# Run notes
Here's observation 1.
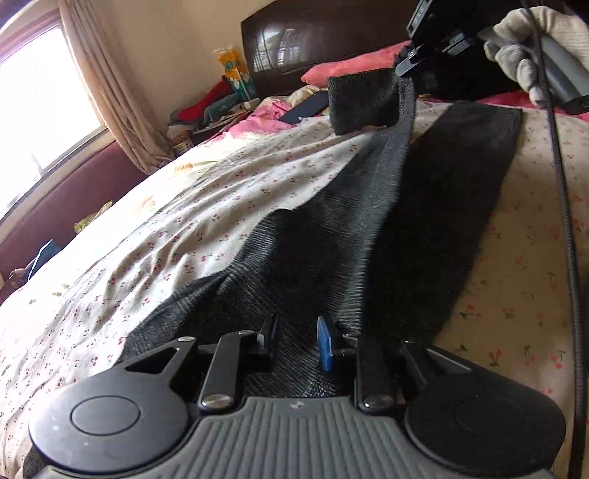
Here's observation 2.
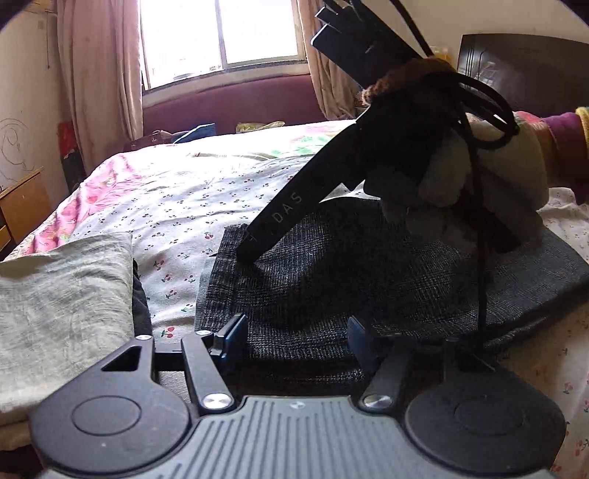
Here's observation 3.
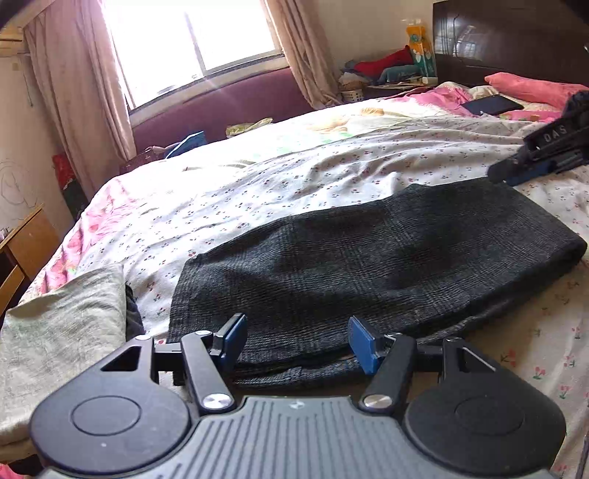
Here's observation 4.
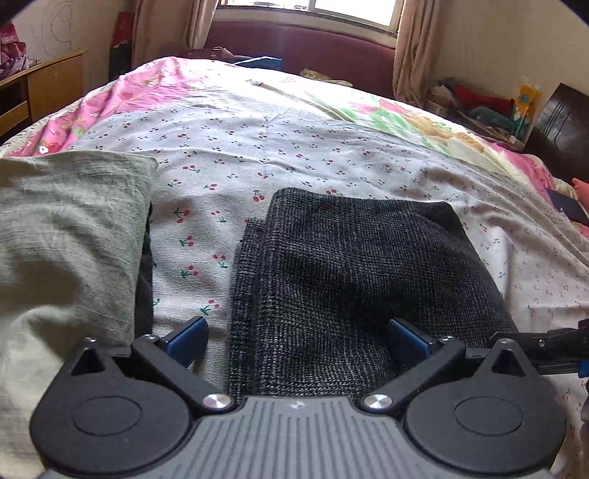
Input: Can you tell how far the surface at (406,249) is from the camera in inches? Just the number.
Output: 6.4
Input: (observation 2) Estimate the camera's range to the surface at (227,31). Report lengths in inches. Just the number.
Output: 67.0
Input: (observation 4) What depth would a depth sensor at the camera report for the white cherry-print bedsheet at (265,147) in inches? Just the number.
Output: 13.0
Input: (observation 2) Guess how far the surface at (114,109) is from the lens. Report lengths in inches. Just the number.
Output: 59.1
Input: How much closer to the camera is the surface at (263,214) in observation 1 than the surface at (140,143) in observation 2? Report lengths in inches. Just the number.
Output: 45.8
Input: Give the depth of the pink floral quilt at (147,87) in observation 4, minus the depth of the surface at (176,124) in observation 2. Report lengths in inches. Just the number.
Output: -48.3
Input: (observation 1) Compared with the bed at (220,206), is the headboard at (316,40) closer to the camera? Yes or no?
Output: no
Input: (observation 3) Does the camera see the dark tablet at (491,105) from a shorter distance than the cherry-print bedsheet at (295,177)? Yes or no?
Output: no
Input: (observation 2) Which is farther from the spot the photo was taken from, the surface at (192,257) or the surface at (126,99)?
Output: surface at (126,99)
